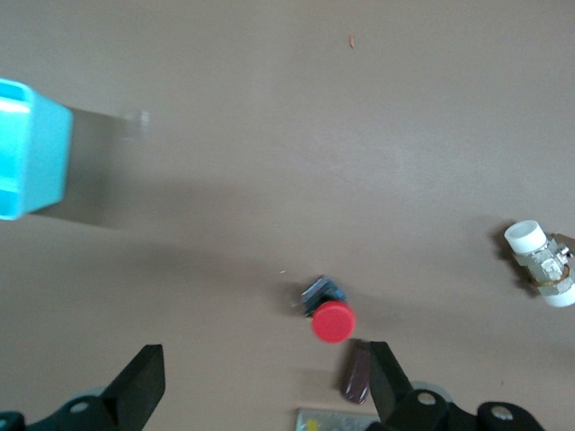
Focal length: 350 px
Could you check which is nearer to the camera, the cyan box at [31, 162] or the spot at [393, 375]?
The spot at [393, 375].
Is the spot at [525, 225] less than 20 centimeters out from the lens?
No.
What depth would a depth sensor at the camera report for the spot at [466, 98]?
35.7 centimeters.
Give me the depth of the spot at [170, 289].
36.7 centimeters.
